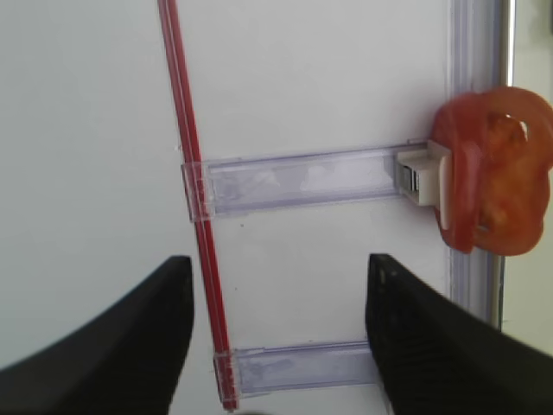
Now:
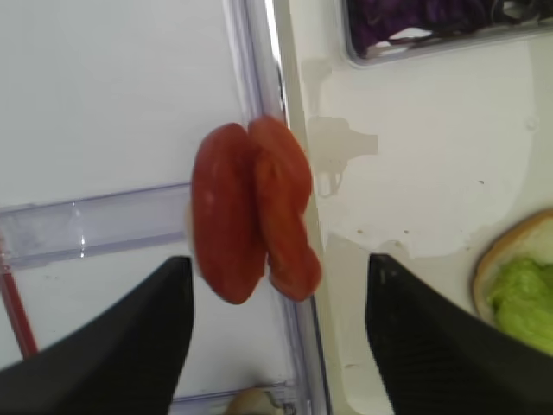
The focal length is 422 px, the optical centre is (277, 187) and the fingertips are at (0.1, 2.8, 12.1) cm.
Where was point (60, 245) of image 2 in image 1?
[260, 198]
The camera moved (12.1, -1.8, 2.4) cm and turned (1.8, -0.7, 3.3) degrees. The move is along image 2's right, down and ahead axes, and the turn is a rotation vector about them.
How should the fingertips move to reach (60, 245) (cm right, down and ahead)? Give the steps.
In image 1: (260, 198)
Lens distortion: small
Corrected for the turn = (260, 198) rotated by (-1.8, 0.7, -3.3) degrees = (266, 212)
Shift in x = 266 − 60 = 206 px
Pixels from centre = 266 − 277 = -11 px
Depth = (focal length × move right − pixels from centre × move ahead) / shift = (422 × 12.1 − (-11) × 2.4) / 206 = (5106.2 − (-26.4)) / 206 = 5132.6 / 206 = 24.9 cm
Right of the camera ≈ -12.6 cm
Down from the camera ≈ 3.4 cm
Offset = (right, down, depth) − fingertips = (-12.6, 3.4, 24.9) − (0.1, 2.8, 12.1) = (-12.7, 0.6, 12.8) cm
Would closing now pinch that exact spot? no
